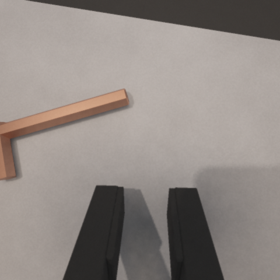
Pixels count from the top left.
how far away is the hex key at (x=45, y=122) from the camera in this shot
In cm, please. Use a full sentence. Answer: The distance between the lens and the hex key at (x=45, y=122) is 10.3 cm.
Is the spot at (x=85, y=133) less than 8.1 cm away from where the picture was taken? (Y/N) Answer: N
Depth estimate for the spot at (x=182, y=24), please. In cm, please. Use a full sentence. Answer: Measured from the camera, the spot at (x=182, y=24) is 11.2 cm away.
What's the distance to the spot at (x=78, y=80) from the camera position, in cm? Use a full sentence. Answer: Measured from the camera, the spot at (x=78, y=80) is 11.1 cm away.
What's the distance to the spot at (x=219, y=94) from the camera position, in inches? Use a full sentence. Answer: In this image, the depth of the spot at (x=219, y=94) is roughly 4.1 in.
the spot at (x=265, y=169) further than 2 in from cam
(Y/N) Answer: Y
